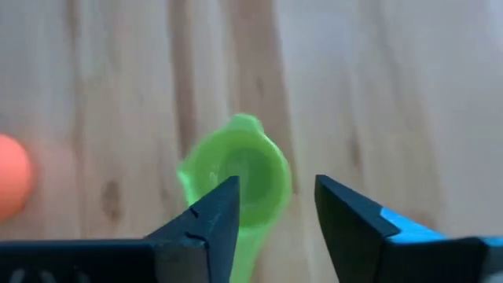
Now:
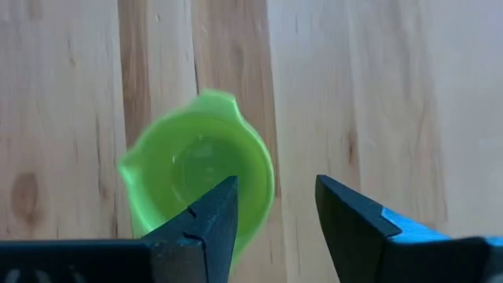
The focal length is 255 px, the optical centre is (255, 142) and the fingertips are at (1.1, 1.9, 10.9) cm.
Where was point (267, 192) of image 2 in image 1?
[281, 190]
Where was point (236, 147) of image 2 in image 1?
[261, 155]
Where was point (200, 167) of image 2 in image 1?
[236, 171]
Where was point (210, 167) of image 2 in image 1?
[244, 171]
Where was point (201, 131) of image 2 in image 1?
[234, 144]
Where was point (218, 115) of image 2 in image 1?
[244, 131]
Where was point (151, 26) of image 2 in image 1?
[196, 71]
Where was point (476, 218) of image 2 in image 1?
[475, 213]
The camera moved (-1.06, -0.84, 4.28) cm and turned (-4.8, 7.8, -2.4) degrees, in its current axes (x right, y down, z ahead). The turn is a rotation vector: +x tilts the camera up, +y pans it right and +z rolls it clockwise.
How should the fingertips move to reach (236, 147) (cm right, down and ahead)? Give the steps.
Same point in image 1: (261, 155)
Lens distortion: small
Without the rotation = (261, 155) rotated by (4.8, -7.8, 2.4) degrees = (226, 133)
Parallax in y = 133 − 147 = -14 px
Pixels from centre = 133 − 142 = -9 px
Depth = (focal length × move down − pixels from centre × move ahead) ÷ parallax = (255 × (-0.84) − (-9) × 4.28) ÷ (-14) = (-214.2 − (-38.52)) ÷ (-14) = -175.68 ÷ (-14) = 12.5 cm
Right of the camera = (x − centre x) × depth ÷ focal length = (236 − 255) × 12.5 ÷ 255 = -0.9 cm
Down from the camera = (y − centre y) × depth ÷ focal length = (147 − 142) × 12.5 ÷ 255 = 0.2 cm
From the fingertips = (right, down, depth) − fingertips = (-0.9, 0.2, 12.5) − (1.1, 1.9, 10.9) = (-2.0, -1.7, 1.6) cm
Is that point where the fingertips would close? no
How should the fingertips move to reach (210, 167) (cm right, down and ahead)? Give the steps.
Same point in image 1: (244, 171)
Lens distortion: small
Without the rotation = (244, 171) rotated by (4.8, -7.8, 2.4) degrees = (208, 149)
Parallax in y = 149 − 167 = -18 px
Pixels from centre = 149 − 142 = 7 px
Depth = (focal length × move down − pixels from centre × move ahead) ÷ parallax = (255 × (-0.84) − 7 × 4.28) ÷ (-18) = (-214.2 − 29.96) ÷ (-18) = -244.16 ÷ (-18) = 13.6 cm
Right of the camera = (x − centre x) × depth ÷ focal length = (210 − 255) × 13.6 ÷ 255 = -2.4 cm
Down from the camera = (y − centre y) × depth ÷ focal length = (167 − 142) × 13.6 ÷ 255 = 1.3 cm
From the fingertips = (right, down, depth) − fingertips = (-2.4, 1.3, 13.6) − (1.1, 1.9, 10.9) = (-3.5, -0.6, 2.7) cm
Is that point where the fingertips would close? no
